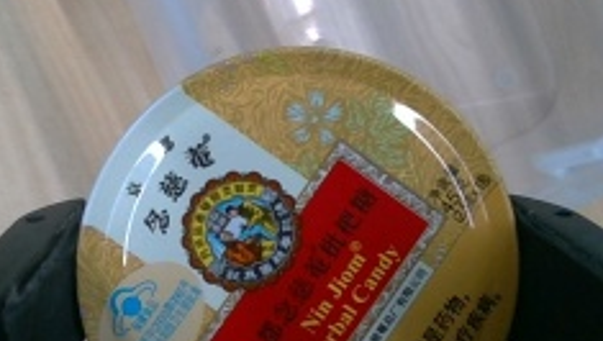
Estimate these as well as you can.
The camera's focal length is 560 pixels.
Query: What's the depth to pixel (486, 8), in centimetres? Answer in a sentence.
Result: From the lens, pixel (486, 8) is about 27.0 cm away.
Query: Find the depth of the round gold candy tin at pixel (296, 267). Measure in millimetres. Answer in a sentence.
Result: The camera sees the round gold candy tin at pixel (296, 267) at a depth of 82 mm.
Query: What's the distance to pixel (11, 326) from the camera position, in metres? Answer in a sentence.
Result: The range from the camera to pixel (11, 326) is 0.063 m.
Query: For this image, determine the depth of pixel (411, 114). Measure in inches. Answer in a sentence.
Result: The distance from the camera to pixel (411, 114) is 3.3 in.
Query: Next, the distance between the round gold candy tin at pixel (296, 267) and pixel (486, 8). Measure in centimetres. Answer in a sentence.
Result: The Euclidean distance from the round gold candy tin at pixel (296, 267) to pixel (486, 8) measures 22.5 cm.
